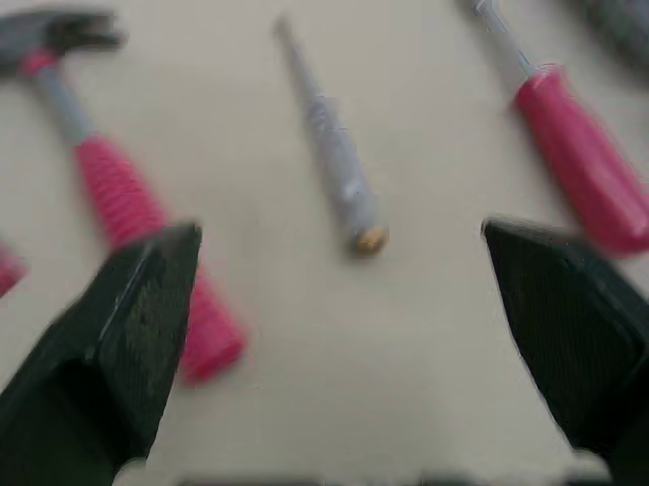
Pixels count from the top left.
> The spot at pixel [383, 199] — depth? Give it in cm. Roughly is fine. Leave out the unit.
15
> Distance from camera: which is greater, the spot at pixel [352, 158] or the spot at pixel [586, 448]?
spot at pixel [352, 158]
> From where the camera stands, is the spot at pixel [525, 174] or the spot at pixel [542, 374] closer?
spot at pixel [542, 374]
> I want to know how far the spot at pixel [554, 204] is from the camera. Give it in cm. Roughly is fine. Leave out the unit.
16
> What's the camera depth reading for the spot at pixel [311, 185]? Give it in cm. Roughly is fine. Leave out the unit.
16
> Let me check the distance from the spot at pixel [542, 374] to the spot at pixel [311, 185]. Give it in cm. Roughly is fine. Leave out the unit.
11
